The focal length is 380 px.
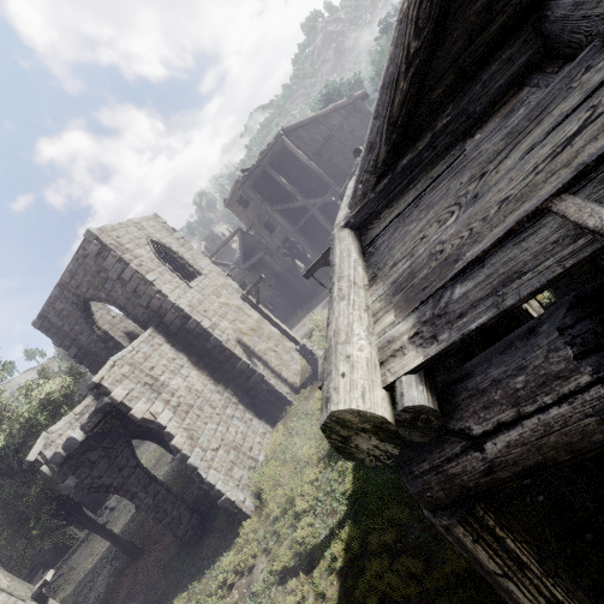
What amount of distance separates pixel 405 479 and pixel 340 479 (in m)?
9.67

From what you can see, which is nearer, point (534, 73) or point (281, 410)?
point (534, 73)

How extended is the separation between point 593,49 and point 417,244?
1.32 metres

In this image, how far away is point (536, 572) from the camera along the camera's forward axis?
2223 mm

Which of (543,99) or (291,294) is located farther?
(291,294)

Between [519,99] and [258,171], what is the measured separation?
2831 centimetres

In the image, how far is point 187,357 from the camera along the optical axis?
1618 cm

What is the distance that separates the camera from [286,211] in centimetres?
3252

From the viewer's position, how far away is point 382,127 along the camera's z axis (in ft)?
11.2

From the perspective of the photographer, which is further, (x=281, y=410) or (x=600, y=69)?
(x=281, y=410)

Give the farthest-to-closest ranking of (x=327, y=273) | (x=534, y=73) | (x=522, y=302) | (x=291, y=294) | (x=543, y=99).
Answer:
(x=291, y=294) → (x=327, y=273) → (x=534, y=73) → (x=543, y=99) → (x=522, y=302)

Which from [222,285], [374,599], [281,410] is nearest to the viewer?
[374,599]

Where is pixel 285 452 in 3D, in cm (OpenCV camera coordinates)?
(-68, 572, 1435)

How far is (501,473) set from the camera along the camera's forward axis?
185 cm

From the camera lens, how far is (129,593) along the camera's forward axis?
14633 millimetres

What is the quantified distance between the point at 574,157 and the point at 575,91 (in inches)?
19.9

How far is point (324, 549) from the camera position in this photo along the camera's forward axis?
918 centimetres

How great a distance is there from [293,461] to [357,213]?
11947 mm

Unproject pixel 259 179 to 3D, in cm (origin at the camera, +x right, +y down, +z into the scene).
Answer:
(-356, -1002, 3189)

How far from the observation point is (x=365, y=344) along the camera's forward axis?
2406 mm

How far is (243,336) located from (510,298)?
1684 cm

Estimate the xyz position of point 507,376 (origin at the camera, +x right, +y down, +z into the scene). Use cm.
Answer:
(94, 35, 183)

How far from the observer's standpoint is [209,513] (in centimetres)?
1474
